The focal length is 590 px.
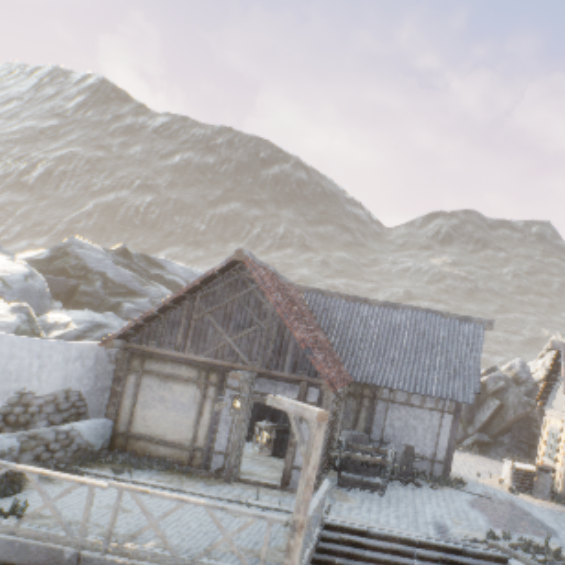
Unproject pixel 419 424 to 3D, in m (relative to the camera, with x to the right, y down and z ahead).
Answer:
(4.94, 5.17, 20.09)

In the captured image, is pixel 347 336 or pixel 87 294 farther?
pixel 87 294

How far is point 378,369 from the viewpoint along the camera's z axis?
2015 centimetres

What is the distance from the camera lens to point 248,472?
17.1 metres

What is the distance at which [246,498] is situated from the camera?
47.4 feet

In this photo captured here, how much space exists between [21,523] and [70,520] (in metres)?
1.27

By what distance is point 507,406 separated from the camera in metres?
28.2

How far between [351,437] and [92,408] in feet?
25.8

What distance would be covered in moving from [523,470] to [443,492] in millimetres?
4751

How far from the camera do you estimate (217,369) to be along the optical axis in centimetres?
1632

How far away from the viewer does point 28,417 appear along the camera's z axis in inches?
578

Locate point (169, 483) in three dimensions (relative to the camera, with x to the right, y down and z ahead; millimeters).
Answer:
(-2625, 5029, 14854)

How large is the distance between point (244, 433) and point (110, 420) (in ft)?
11.7

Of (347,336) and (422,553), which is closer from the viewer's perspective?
(422,553)

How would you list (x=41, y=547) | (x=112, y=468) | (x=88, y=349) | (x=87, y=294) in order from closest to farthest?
(x=41, y=547), (x=112, y=468), (x=88, y=349), (x=87, y=294)

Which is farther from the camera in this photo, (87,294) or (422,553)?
(87,294)

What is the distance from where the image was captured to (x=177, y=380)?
16.5m

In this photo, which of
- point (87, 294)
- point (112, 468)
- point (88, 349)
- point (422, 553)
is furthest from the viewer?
point (87, 294)

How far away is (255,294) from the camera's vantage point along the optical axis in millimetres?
16058

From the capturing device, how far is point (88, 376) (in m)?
16.4

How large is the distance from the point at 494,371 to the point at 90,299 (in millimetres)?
21967

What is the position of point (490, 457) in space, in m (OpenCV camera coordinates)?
(10.28, 8.74, 26.86)

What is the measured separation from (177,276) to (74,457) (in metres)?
22.6
